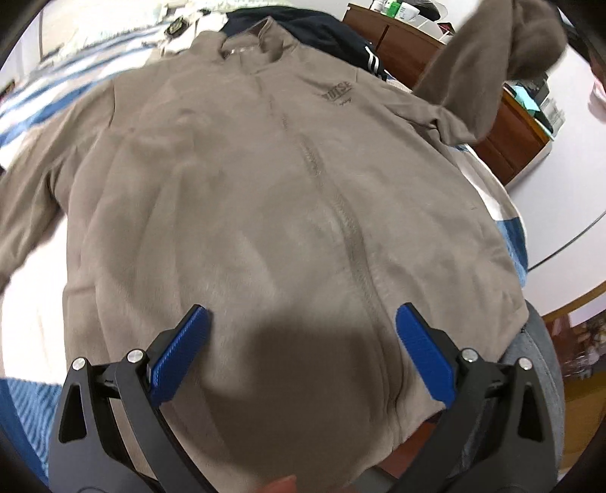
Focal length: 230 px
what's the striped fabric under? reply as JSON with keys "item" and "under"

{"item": "striped fabric", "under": "taupe jacket"}

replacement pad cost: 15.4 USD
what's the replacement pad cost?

The replacement pad cost is 15.4 USD.

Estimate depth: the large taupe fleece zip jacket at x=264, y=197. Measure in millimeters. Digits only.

179

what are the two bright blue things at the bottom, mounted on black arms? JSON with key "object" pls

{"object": "gripper finger pads"}

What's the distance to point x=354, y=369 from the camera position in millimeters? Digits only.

135

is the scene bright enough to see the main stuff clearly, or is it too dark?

It's bright enough, and the main items are clearly visible.

